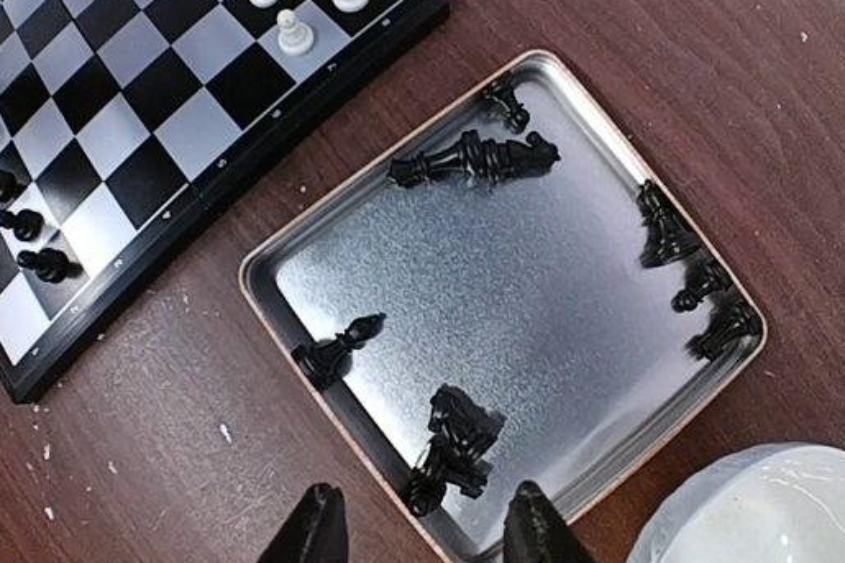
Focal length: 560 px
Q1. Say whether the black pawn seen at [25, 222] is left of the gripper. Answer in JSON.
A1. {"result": true}

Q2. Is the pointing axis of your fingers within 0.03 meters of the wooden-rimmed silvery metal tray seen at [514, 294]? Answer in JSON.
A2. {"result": false}

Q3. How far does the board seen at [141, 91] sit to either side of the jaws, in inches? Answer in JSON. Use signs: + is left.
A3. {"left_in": 5.2}

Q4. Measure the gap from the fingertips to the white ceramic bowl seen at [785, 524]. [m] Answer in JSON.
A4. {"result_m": 0.194}

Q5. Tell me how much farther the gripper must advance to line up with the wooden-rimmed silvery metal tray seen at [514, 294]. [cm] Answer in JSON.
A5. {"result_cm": 13.2}

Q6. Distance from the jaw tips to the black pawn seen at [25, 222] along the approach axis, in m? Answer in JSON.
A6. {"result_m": 0.136}

